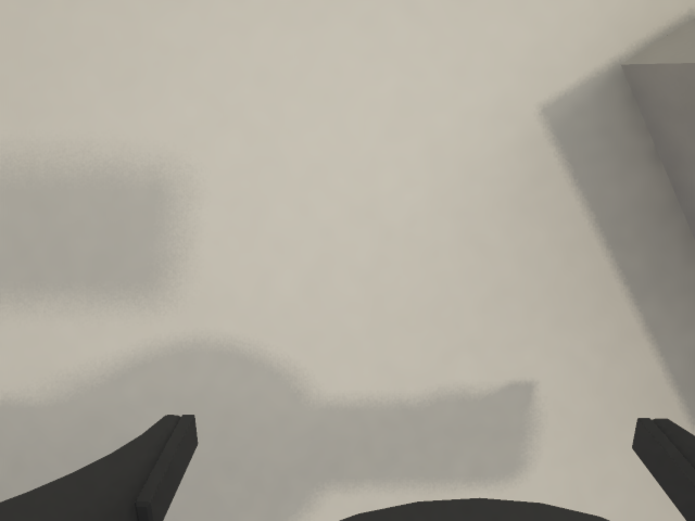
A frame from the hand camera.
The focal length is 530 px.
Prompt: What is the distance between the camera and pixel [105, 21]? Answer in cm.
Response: 9.6

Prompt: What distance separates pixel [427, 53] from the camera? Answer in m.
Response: 0.100

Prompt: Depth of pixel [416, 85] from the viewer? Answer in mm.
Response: 102

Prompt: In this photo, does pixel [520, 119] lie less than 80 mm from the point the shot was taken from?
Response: no

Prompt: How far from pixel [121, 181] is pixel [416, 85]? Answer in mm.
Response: 62

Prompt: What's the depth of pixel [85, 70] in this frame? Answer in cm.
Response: 9.9

